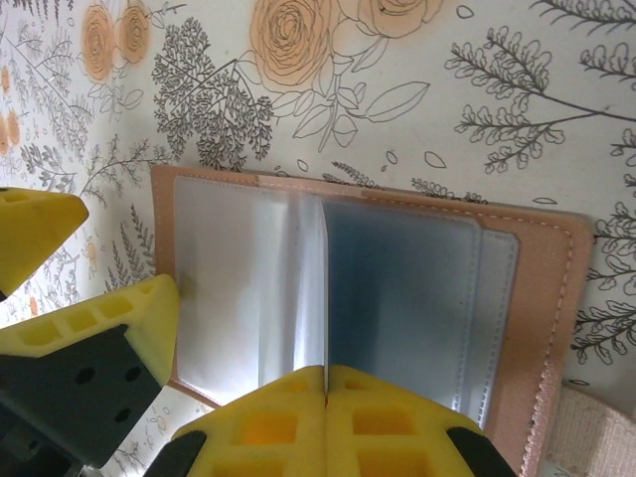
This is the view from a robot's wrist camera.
depth of the spot at <188, 40>
Options: 35 mm | 76 mm | 165 mm | 16 mm
=> 165 mm
depth of the spot at <372, 294>
Options: 231 mm | 122 mm
=> 122 mm
depth of the spot at <313, 67>
Options: 276 mm | 58 mm | 127 mm
=> 127 mm
depth of the spot at <605, 18>
Options: 26 mm | 140 mm | 80 mm | 46 mm
=> 80 mm
depth of the spot at <577, 18>
Options: 22 mm | 11 mm | 42 mm | 83 mm
=> 83 mm
depth of the spot at <361, 60>
Options: 78 mm | 116 mm
=> 116 mm
